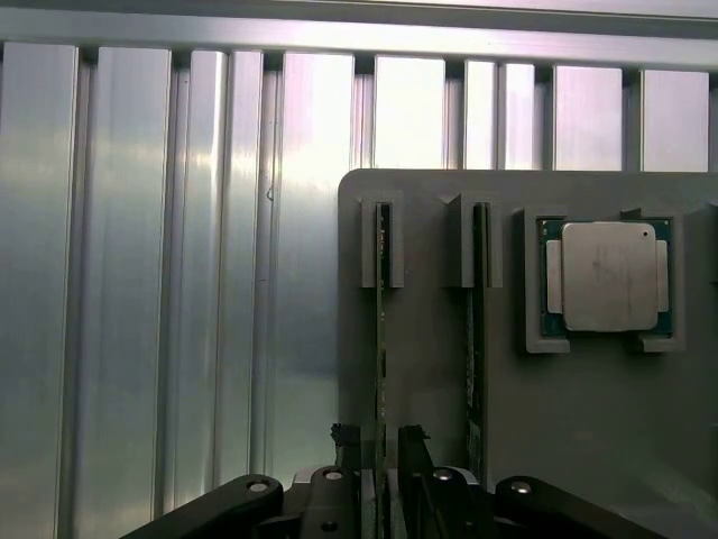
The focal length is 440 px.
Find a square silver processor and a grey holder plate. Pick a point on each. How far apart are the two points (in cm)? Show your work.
Square silver processor: pixel (606, 275), depth ≈ 17.1 cm
Grey holder plate: pixel (432, 282), depth ≈ 18.2 cm
Gap in the image plane ≈ 6.6 cm
Depth gap = 18.2 - 17.1 = 1.1 cm
Total distance = sqrt(gap in the image plane^2 + depth gap^2) = sqrt(6.6^2 + 1.1^2) = 6.7 cm
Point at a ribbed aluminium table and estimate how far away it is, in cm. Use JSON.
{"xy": [169, 282], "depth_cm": 18.8}
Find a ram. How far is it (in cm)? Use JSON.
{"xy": [381, 326], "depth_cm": 16.2}
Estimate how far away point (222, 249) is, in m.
0.189
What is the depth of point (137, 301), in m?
0.186
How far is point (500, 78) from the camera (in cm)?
19.5
